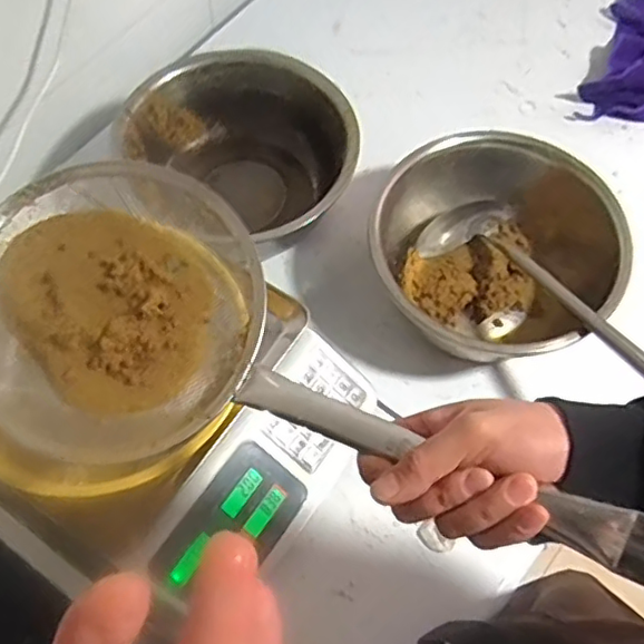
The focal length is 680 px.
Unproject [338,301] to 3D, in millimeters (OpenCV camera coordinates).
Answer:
(20, -25, 897)

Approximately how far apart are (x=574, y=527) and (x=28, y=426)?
1.152 feet

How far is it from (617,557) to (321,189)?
2.245ft

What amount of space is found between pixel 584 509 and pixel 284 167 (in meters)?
0.732

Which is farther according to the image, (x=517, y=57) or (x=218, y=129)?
(x=517, y=57)

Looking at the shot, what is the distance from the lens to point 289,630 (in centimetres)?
69.5

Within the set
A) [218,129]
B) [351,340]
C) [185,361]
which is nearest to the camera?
[185,361]

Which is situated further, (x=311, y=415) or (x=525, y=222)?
(x=525, y=222)

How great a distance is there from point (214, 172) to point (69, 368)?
21.88 inches

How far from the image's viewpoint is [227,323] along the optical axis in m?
0.504

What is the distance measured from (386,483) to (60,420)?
23.4 centimetres

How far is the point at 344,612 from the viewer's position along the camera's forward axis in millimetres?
717

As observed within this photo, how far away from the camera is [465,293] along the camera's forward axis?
85.1 cm

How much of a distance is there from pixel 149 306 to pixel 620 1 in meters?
1.014

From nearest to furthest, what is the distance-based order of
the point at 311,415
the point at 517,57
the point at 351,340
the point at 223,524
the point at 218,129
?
1. the point at 311,415
2. the point at 223,524
3. the point at 351,340
4. the point at 218,129
5. the point at 517,57

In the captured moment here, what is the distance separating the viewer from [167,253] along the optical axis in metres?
0.511

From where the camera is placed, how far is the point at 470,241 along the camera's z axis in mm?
848

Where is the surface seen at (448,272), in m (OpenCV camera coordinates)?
(0.155, -0.059, 0.852)

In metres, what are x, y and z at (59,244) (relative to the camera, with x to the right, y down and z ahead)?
(-0.199, -0.058, 0.514)

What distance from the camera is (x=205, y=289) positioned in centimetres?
51.1

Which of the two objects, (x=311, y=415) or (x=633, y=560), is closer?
(x=633, y=560)

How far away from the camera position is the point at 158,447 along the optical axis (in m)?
0.434

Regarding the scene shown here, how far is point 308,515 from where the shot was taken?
729mm
